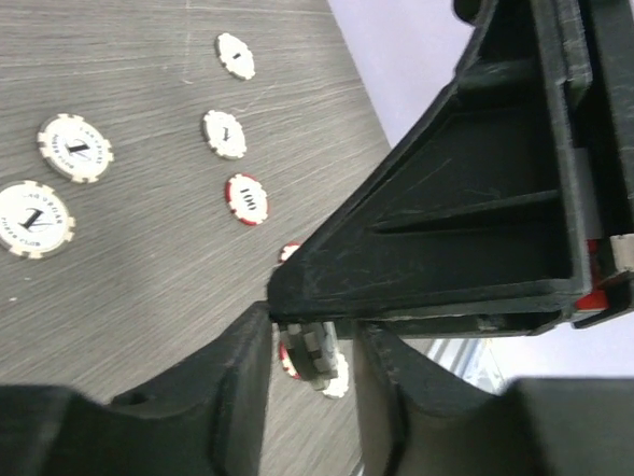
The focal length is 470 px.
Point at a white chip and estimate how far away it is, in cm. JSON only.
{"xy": [25, 214], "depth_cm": 22.5}
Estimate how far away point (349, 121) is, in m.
0.51
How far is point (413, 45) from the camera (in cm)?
53.4
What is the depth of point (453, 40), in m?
0.51
